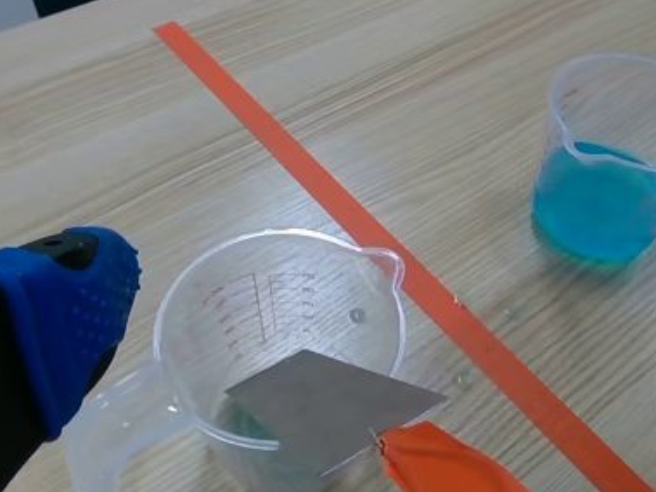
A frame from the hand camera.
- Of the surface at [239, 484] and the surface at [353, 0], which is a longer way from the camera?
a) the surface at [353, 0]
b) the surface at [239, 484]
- a
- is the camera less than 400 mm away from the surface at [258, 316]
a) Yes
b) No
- a
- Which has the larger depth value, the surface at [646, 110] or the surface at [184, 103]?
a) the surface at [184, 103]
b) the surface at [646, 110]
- a
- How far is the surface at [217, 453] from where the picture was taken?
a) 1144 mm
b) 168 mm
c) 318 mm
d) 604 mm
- c
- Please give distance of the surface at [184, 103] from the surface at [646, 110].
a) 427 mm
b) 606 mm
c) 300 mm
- c
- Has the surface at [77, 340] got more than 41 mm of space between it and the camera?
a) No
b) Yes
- b
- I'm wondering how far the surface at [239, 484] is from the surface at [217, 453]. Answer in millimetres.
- 19 mm
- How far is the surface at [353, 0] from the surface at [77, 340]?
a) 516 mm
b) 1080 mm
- a
